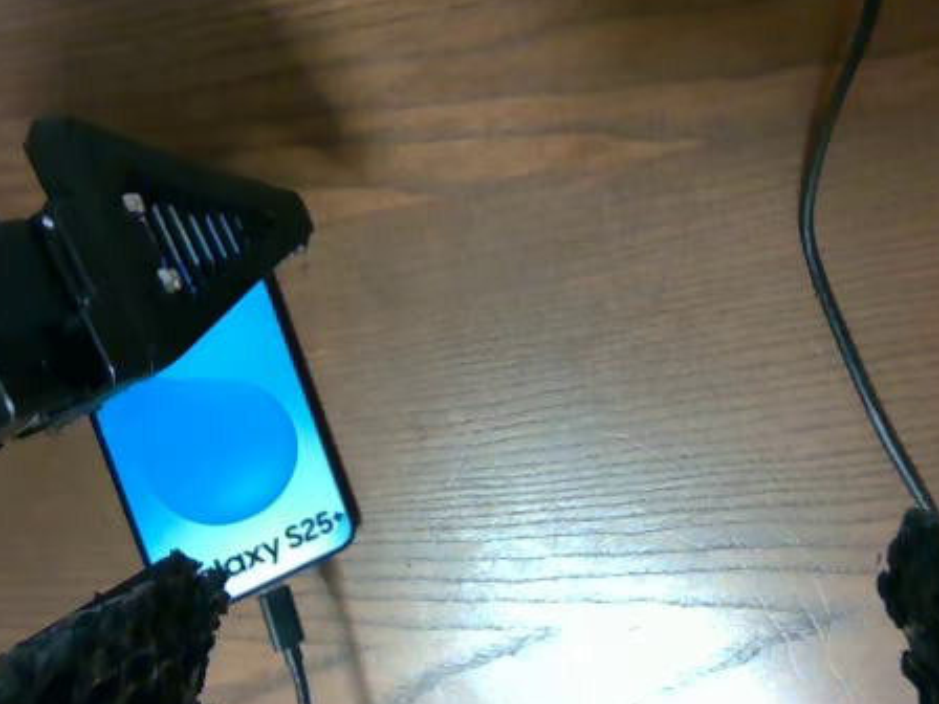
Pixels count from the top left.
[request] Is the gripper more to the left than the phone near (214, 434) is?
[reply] No
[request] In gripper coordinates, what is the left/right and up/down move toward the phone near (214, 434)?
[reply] You'd move 12.9 centimetres left and 7.8 centimetres down.
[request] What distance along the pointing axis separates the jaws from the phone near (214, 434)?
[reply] The phone near (214, 434) is 16.8 centimetres ahead.
